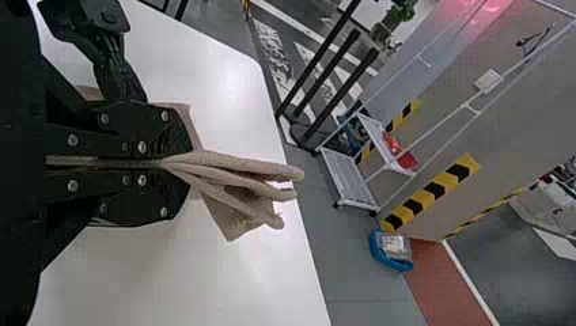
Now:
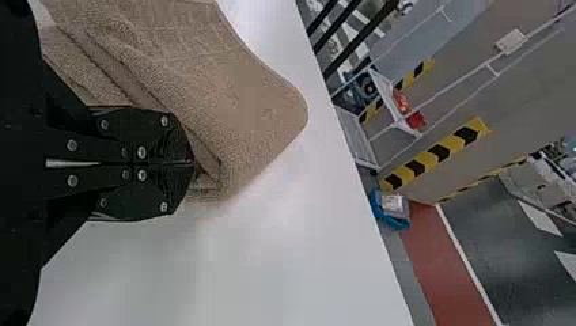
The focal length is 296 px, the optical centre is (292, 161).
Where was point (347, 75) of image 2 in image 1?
[340, 118]
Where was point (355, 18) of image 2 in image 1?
[346, 61]
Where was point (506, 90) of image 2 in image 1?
[490, 126]
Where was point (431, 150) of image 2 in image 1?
[426, 188]
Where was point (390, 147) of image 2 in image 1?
[386, 187]
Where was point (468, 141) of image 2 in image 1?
[461, 178]
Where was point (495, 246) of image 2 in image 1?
[512, 280]
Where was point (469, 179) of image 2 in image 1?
[472, 214]
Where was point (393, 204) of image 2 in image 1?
[394, 245]
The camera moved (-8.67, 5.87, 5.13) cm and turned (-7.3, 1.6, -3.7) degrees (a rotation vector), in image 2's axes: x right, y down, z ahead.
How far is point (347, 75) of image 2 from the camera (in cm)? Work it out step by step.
Match in image 1: (340, 118)
Lens distortion: small
Without the rotation = (340, 118) rotated by (7.3, -1.6, 3.7) degrees = (337, 82)
Disparity in x = 337 - 347 = -10 px
Pixels from centre = 337 - 292 = 45 px
Depth = (focal length * move right - pixels from centre * move ahead) / disparity = (296 * (-8.67) - 45 * 5.13) / (-10) = (-2566.32 - 230.85) / (-10) = -2797.17 / (-10) = 279.7 cm
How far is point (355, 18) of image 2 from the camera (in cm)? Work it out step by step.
Match in image 1: (346, 61)
Lens distortion: small
Without the rotation = (346, 61) rotated by (7.3, -1.6, 3.7) degrees = (348, 21)
Disparity in x = 348 - 355 = -7 px, too small to triangulate
Depth ~ 535.7 cm
